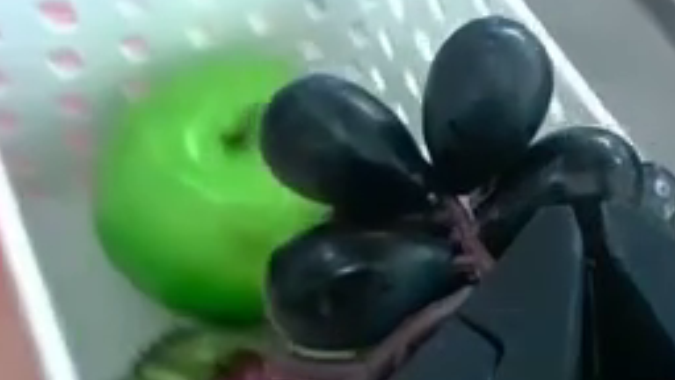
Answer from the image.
Prompt: If I'm looking through this camera, how far away is the green apple @ (196, 209)? Answer in m.
Response: 0.255

Prompt: What depth does the camera see point (172, 38) at? Answer in m.
Response: 0.276

Prompt: Between the green apple @ (196, 209) and point (328, 273), how far is it? Answer in m.
Response: 0.130

Prompt: Verify: point (446, 6) has smaller depth from the camera than point (436, 294).
Response: no

Prompt: Point (504, 347) vs point (130, 262), which is nearer the lens?
Response: point (504, 347)

Prompt: In this image, is point (328, 273) over 0.07 m away from the camera?
Response: yes

